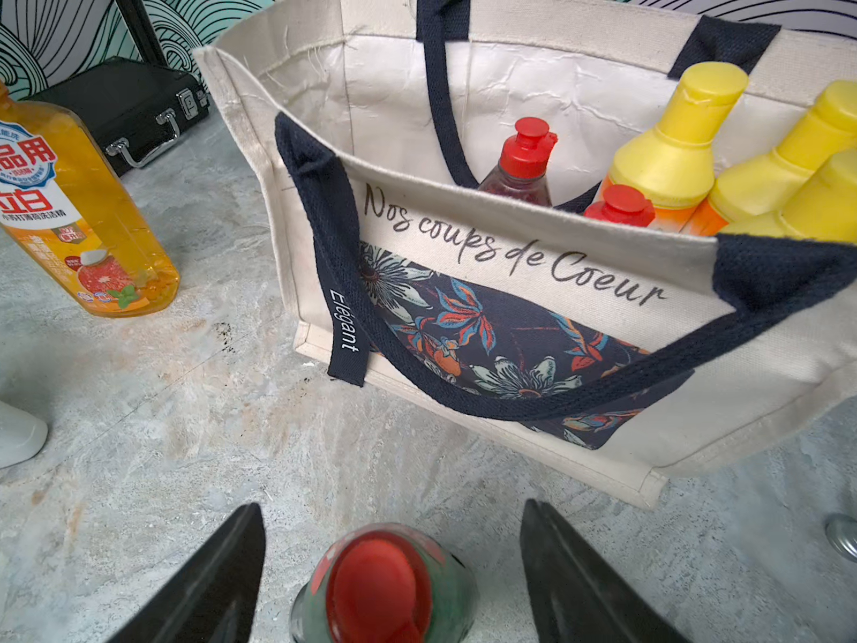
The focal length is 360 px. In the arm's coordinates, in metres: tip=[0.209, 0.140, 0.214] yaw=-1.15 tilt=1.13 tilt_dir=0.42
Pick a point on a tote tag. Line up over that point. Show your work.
Tote tag: at (344, 328)
Going straight down, the gripper lands at: (386, 588)
Gap right in the image ≈ -0.037 m
Gap up in the image ≈ 0.167 m
Image right, in the arm's axes = (cos(yaw), sin(yaw)) = (cos(-1.15), sin(-1.15)) = (0.408, -0.913)
Image up, in the arm's axes = (-sin(yaw), cos(yaw)) = (0.913, 0.408)
Move = gap right × image right + gap up × image up = -0.037 × (0.408, -0.913) + 0.167 × (0.913, 0.408) = (0.137, 0.102) m
Target = tip + move = (0.209, 0.140) + (0.137, 0.102) = (0.346, 0.242) m
Distance to move = √(0.137² + 0.102²) = 0.171 m
Lined up to begin with (within 0.02 m)? 0.171 ≥ 0.02, so no
